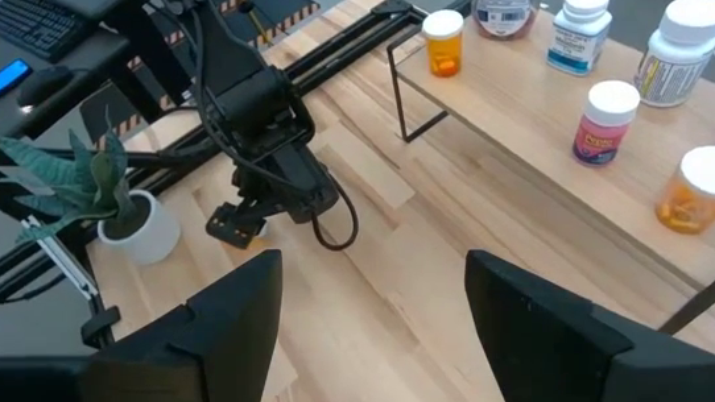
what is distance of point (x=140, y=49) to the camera 98.8 centimeters
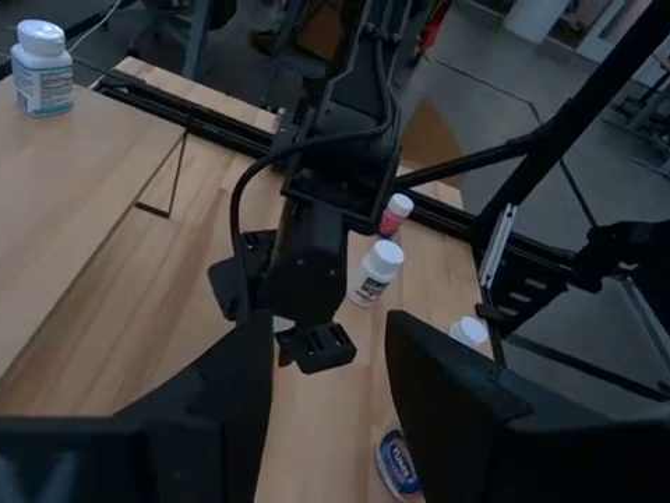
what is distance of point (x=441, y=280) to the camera 78.2 centimeters
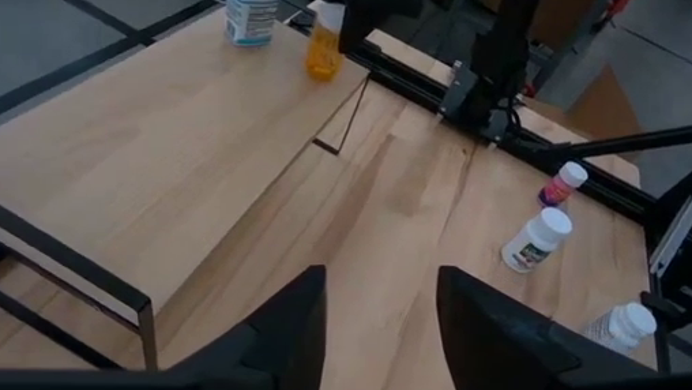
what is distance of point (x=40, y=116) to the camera 36.0 centimeters
